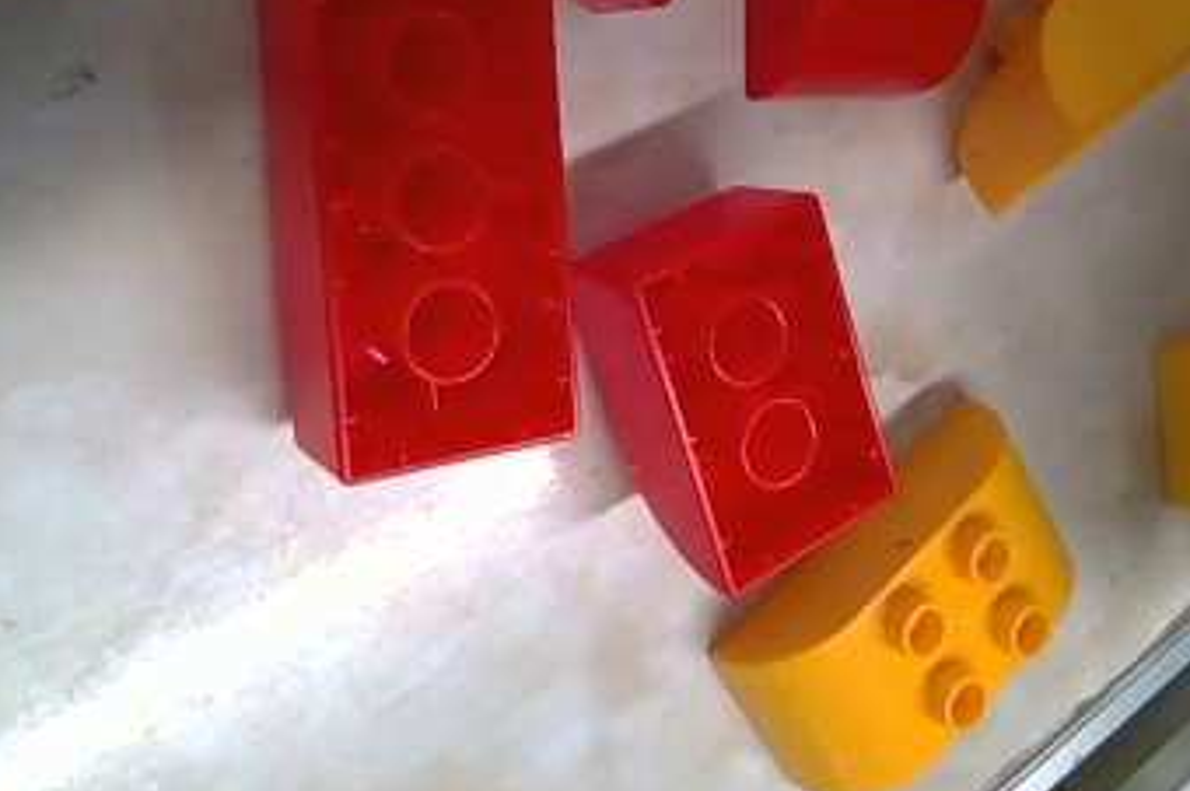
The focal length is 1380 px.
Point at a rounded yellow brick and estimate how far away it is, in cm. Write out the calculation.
Location: (901, 607)
Edges: (774, 754), (1034, 485)
Apparent size = √((1034 − 774)² + (754 − 485)²) = 374 px
Physical size ≈ 6.0 cm
Distance = focal length × physical size ÷ apparent size = 1380 × 6.0 ÷ 374 = 22.1 cm
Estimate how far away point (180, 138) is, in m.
0.171
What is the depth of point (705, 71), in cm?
20.8
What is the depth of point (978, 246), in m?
0.238
